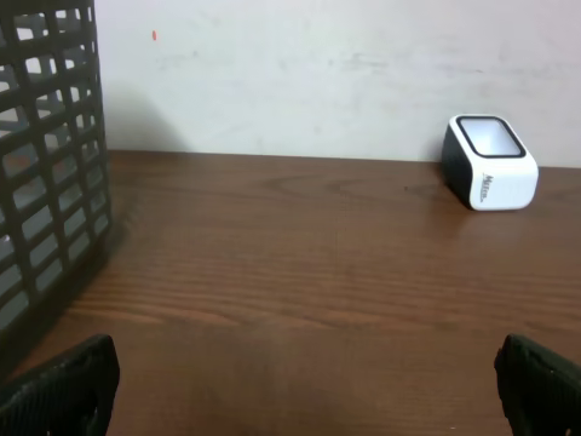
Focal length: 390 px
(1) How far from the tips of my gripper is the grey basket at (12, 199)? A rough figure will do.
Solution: 23 cm
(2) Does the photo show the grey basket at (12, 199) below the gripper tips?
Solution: no
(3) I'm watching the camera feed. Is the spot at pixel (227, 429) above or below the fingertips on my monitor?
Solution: below
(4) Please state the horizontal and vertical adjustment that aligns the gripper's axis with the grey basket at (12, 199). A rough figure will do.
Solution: left by 17 cm and down by 2 cm
